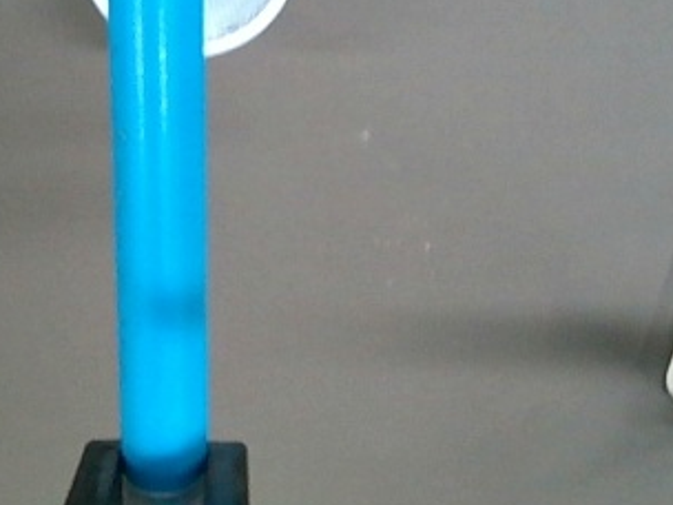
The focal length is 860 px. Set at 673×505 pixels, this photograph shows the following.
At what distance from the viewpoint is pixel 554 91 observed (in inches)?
20.10

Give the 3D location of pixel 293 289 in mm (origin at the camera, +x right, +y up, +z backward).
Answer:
(-29, -23, -552)

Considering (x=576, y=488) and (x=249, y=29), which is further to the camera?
(x=576, y=488)

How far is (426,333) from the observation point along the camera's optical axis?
0.584 meters

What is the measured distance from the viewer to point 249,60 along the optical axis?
472 mm

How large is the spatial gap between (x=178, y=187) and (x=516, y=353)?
19.68 inches

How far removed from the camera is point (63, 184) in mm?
492

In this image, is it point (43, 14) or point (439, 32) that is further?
point (439, 32)

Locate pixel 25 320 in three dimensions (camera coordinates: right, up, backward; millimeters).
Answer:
(-201, -44, -535)

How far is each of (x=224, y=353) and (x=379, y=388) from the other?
111 millimetres

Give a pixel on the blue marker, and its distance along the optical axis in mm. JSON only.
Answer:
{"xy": [160, 222], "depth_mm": 131}

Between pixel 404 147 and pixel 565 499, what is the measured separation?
12.72 inches

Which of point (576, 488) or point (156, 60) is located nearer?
point (156, 60)

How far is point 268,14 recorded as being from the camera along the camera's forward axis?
369 mm

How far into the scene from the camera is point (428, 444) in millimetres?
635

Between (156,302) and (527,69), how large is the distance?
40.6 centimetres

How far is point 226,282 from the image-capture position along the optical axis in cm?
54.2

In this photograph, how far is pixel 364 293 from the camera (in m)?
0.562
